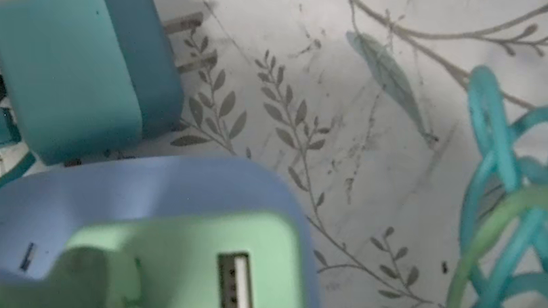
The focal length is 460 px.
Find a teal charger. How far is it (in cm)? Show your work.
Position in the image: (80, 40)
Edges: (7, 92), (168, 42)
Size in the image = sqrt((168 - 7)^2 + (92 - 42)^2) = 169 px
True size: about 4.5 cm
Distance from the camera = focal length * true size / size in the image = 460 * 4.5 / 169 = 12.2 cm
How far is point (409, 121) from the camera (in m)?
0.146
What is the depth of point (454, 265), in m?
0.144
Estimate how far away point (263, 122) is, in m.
0.150
